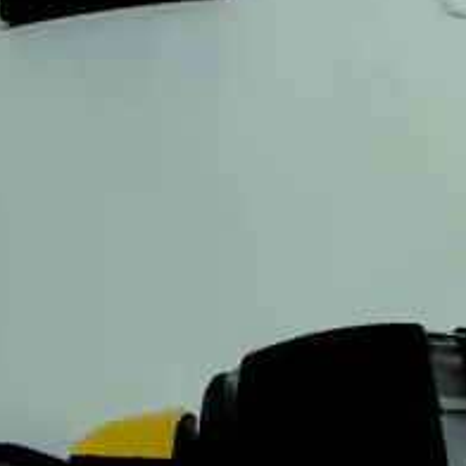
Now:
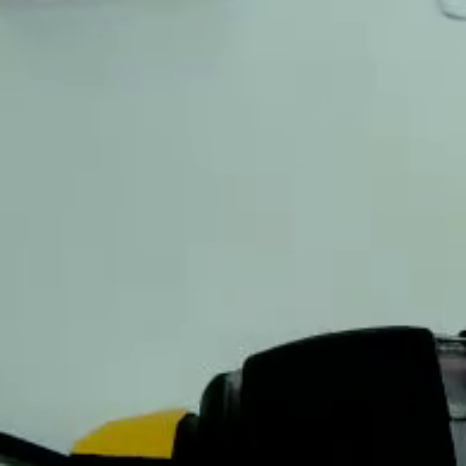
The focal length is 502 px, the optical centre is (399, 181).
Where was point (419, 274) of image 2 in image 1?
[429, 276]
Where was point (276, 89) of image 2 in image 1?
[283, 100]
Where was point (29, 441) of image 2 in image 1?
[44, 452]
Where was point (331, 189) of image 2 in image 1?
[339, 195]
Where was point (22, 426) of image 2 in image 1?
[38, 438]
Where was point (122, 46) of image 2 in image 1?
[131, 68]
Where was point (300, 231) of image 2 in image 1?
[308, 239]
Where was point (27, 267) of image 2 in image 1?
[42, 288]
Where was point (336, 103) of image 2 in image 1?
[343, 110]
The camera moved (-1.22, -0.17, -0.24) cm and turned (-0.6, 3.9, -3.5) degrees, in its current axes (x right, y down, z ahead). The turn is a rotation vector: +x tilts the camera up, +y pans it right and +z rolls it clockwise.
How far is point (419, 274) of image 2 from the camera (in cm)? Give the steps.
In image 1: (429, 276)
Lens distortion: small
Without the rotation = (429, 276) rotated by (0.6, -3.9, 3.5) degrees = (389, 271)
Disparity in x = 389 − 419 = -30 px
Pixels from centre = 389 − 399 = -10 px
Depth = (focal length × move right − pixels from centre × move ahead) / disparity = (502 × (-1.22) − (-10) × (-0.24)) / (-30) = (-612.44 − 2.4) / (-30) = -614.84 / (-30) = 20.5 cm
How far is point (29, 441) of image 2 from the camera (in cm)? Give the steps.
In image 1: (44, 452)
Lens distortion: too large to triangulate
Depth ≈ 11.7 cm
